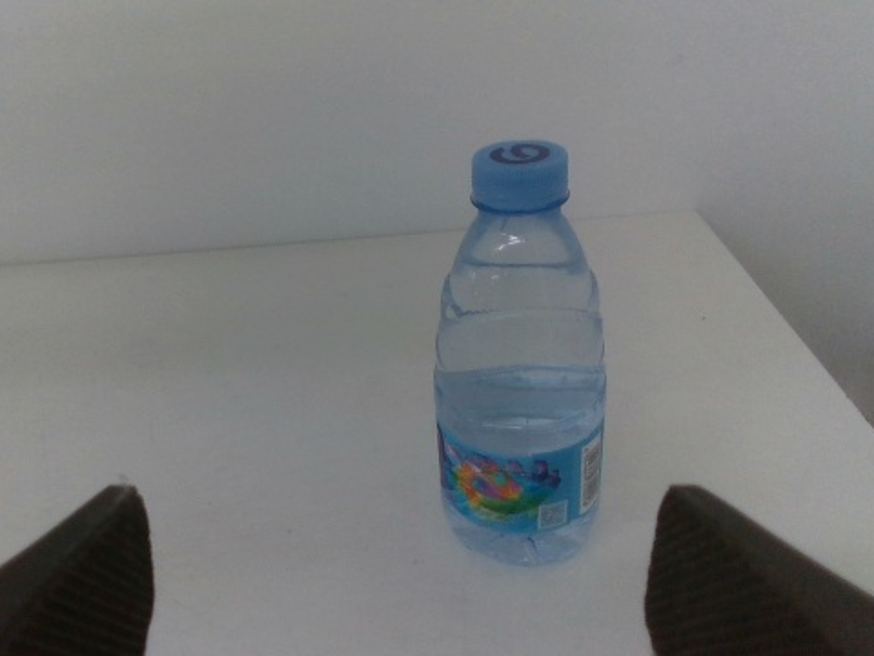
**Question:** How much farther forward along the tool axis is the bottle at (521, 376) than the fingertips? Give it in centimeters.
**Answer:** 16.2cm

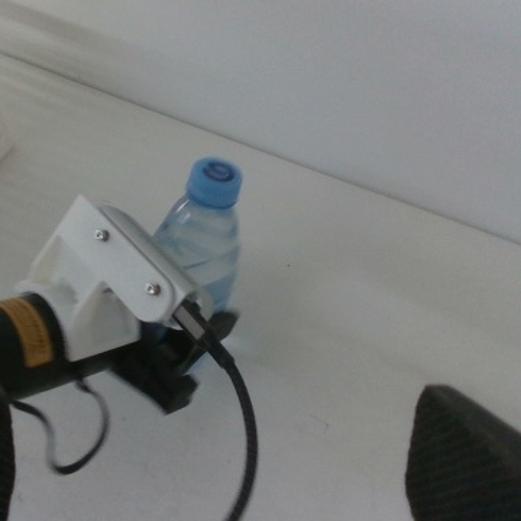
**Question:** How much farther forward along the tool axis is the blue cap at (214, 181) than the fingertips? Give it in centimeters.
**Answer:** 25.2cm

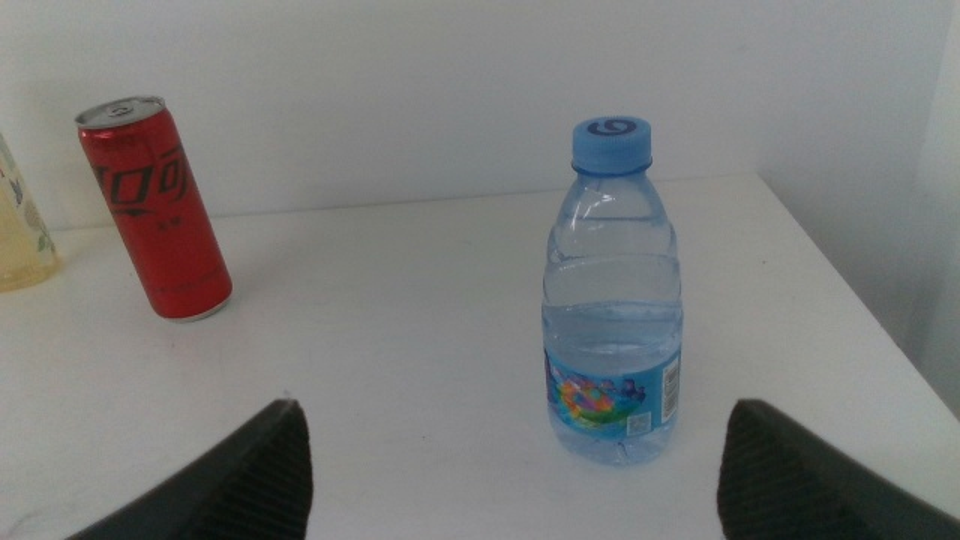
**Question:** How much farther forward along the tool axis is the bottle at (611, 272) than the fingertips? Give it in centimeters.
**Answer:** 16.3cm

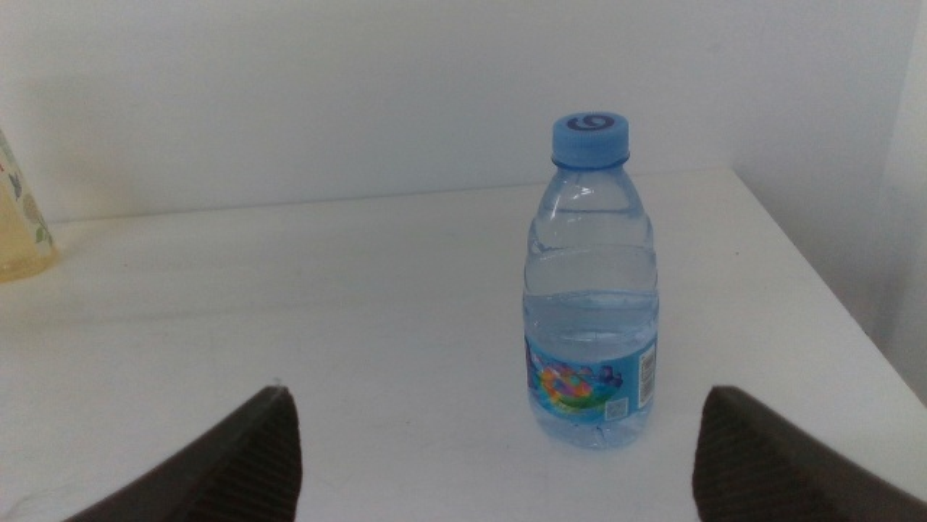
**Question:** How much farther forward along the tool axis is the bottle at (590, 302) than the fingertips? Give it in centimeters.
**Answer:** 16.3cm

